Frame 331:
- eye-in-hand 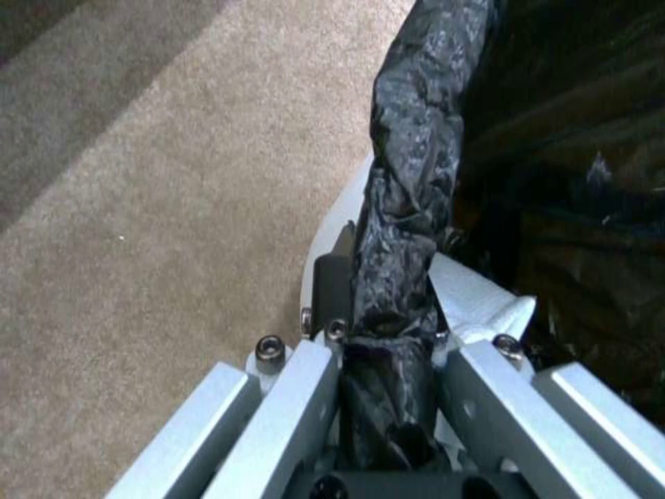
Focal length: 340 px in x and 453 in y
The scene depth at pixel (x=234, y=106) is 44.9 cm.
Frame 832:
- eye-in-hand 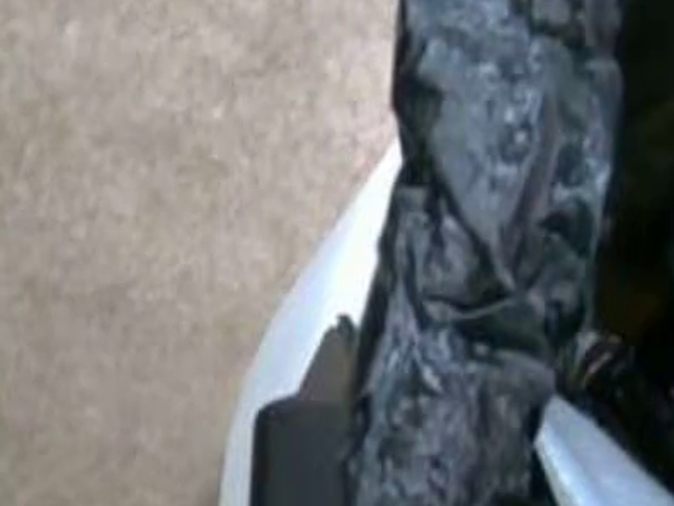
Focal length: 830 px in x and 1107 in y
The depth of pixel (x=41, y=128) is 47.7 cm.
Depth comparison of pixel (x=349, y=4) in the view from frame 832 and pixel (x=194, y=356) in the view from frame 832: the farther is pixel (x=349, y=4) in the view from frame 832.
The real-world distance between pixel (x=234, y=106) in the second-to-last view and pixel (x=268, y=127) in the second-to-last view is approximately 4.9 cm.
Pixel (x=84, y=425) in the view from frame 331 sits 31.7 cm from the camera.
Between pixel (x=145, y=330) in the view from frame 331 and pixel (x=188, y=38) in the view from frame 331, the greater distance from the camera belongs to pixel (x=188, y=38) in the view from frame 331.
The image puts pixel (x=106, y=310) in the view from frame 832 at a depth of 44.7 cm.
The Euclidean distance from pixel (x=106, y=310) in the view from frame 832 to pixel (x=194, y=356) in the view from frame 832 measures 5.1 cm.
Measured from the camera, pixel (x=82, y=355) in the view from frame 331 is 33.2 cm away.
